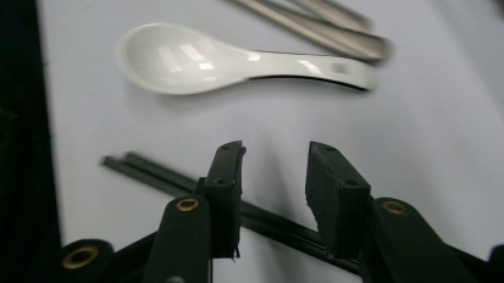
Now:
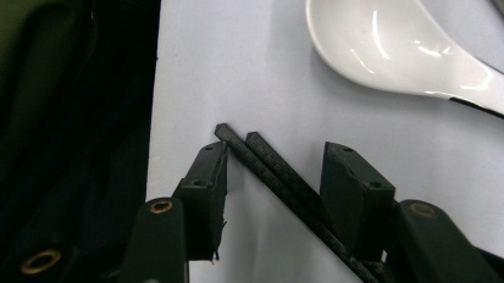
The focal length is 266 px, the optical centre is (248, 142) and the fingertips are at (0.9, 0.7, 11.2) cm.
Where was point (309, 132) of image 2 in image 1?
[173, 141]
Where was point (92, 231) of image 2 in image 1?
out of view
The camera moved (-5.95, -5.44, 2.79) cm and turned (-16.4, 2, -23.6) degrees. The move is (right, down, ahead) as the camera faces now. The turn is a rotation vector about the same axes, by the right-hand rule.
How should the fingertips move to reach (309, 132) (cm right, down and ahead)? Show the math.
In image 1: (173, 141)
Lens distortion: small
Without the rotation = (173, 141) rotated by (16.4, -2, 23.6) degrees = (182, 29)
Shift in x = 182 - 309 = -127 px
Pixels from centre = 182 - 248 = -66 px
Depth = (focal length * move right - pixels from centre * move ahead) / shift = (266 * (-5.95) - (-66) * 2.79) / (-127) = (-1582.7 - (-184.14)) / (-127) = -1398.56 / (-127) = 11.0 cm
Right of the camera = (x - centre x) * depth / focal length = (309 - 248) * 11.0 / 266 = 2.5 cm
Down from the camera = (y - centre y) * depth / focal length = (132 - 142) * 11.0 / 266 = -0.4 cm
From the fingertips = (right, down, depth) - fingertips = (2.5, -0.4, 11.0) - (0.9, 0.7, 11.2) = (1.6, -1.1, -0.2) cm
If I closed now, would that point be between the fingertips? maybe
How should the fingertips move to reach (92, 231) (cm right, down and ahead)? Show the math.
In image 1: out of view, so can't triangulate
Depth ≈ 17.4 cm
Right of the camera = (x - centre x) * depth / focal length = (92 - 248) * 17.4 / 266 = -10.2 cm
Down from the camera = (y - centre y) * depth / focal length = (231 - 142) * 17.4 / 266 = 5.8 cm
From the fingertips = (right, down, depth) - fingertips = (-10.2, 5.8, 17.4) - (0.9, 0.7, 11.2) = (-11.1, 5.1, 6.2) cm
If I closed now, would that point be between the fingertips? no
